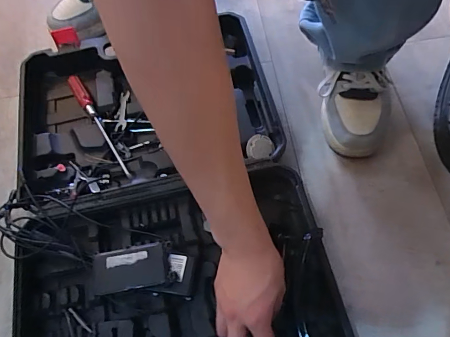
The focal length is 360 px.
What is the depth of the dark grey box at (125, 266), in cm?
48.2
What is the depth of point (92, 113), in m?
0.59
